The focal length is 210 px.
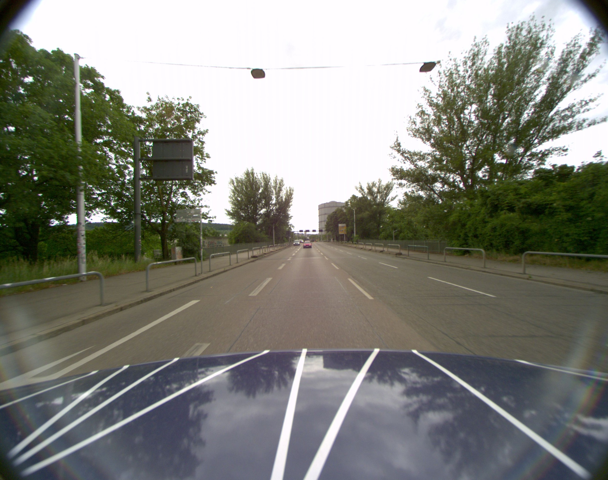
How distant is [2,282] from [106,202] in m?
9.98

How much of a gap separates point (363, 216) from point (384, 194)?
9993 millimetres

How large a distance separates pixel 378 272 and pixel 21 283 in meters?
13.3

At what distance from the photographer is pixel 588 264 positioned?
8958 millimetres

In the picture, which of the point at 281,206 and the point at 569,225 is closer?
the point at 569,225

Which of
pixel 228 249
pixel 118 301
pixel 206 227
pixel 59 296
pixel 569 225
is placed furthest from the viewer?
pixel 228 249

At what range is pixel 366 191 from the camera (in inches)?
2334

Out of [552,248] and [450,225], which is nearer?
[552,248]

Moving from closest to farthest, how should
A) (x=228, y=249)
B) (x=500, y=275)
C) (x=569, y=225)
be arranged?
(x=500, y=275) < (x=569, y=225) < (x=228, y=249)

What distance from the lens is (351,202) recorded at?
209 ft

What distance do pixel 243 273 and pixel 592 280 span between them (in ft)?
45.5

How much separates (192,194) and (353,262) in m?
16.2

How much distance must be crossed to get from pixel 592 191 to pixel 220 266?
19148 mm

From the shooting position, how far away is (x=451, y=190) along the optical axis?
22.6 metres

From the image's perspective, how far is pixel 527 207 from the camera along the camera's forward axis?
1048 centimetres

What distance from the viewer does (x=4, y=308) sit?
5.55 metres

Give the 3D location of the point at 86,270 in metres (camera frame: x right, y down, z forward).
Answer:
(-9.41, 1.23, 9.20)

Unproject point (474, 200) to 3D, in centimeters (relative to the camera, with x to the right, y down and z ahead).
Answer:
(1293, -319, 1632)

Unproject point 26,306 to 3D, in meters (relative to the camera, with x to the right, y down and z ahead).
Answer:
(-7.53, 1.73, 5.76)

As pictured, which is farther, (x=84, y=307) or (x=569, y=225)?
(x=569, y=225)

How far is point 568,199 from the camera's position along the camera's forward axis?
9.48 m

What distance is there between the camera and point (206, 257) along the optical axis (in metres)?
18.3

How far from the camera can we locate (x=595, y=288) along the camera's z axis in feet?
20.2
